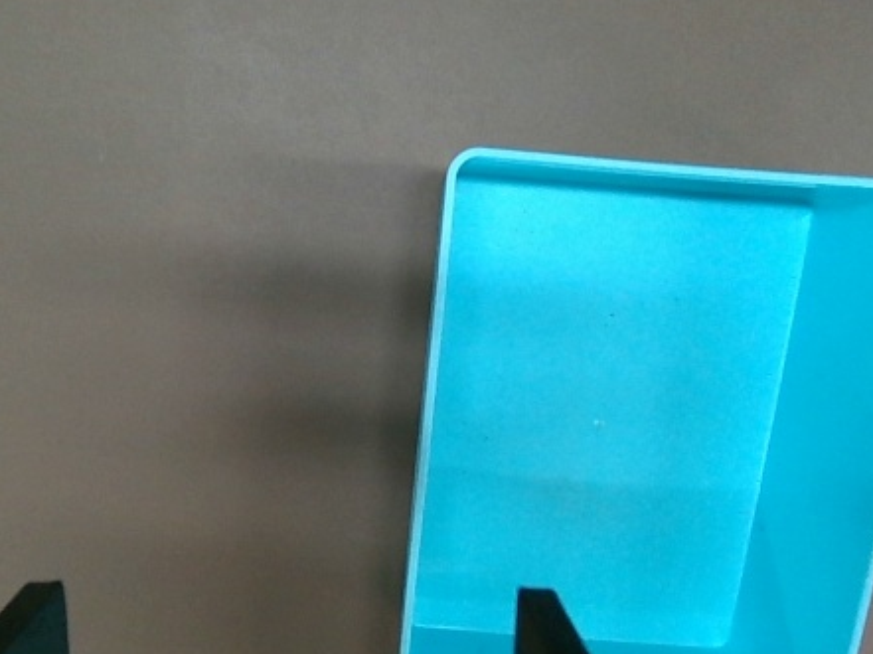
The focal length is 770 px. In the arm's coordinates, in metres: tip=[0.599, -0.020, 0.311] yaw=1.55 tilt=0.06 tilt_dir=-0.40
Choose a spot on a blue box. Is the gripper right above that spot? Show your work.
Blue box: pixel (680, 354)
Where the gripper would land: (336, 339)
Offset right in the picture ≈ 0.211 m
Offset up in the picture ≈ -0.012 m
Picture right, in the arm's axes = (cos(yaw), sin(yaw)) = (cos(1.55), sin(1.55)) = (0.021, 1.000)
Picture up, in the arm's axes = (-sin(yaw), cos(yaw)) = (-1.000, 0.021)
Move = offset right × picture right + offset up × picture up = 0.211 × (0.021, 1.000) + (-0.012) × (-1.000, 0.021) = (0.016, 0.211) m
Target = tip + move = (0.599, -0.020) + (0.016, 0.211) = (0.615, 0.191) m
Length of the move = √(0.016² + 0.211²) = 0.212 m
Lined up (within 0.02 m)? 0.212 ≥ 0.02, so no
